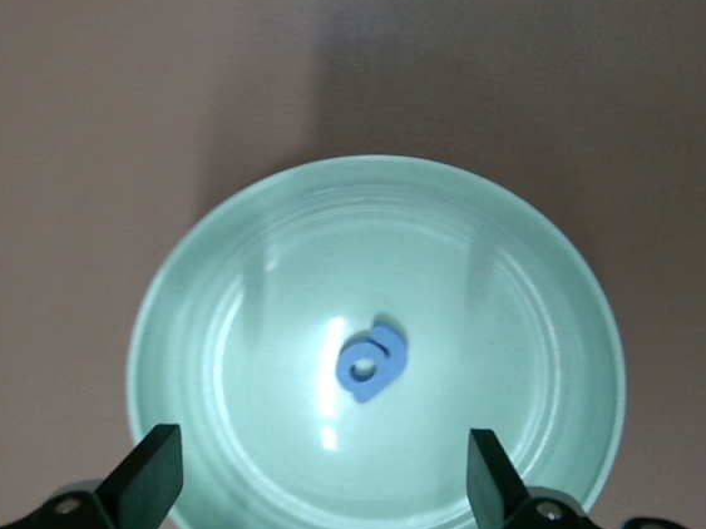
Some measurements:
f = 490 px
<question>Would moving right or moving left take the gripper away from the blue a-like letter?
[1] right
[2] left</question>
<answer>2</answer>
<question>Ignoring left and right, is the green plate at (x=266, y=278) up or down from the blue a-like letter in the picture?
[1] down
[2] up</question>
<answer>2</answer>
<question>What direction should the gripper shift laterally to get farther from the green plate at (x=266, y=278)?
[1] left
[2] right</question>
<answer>2</answer>
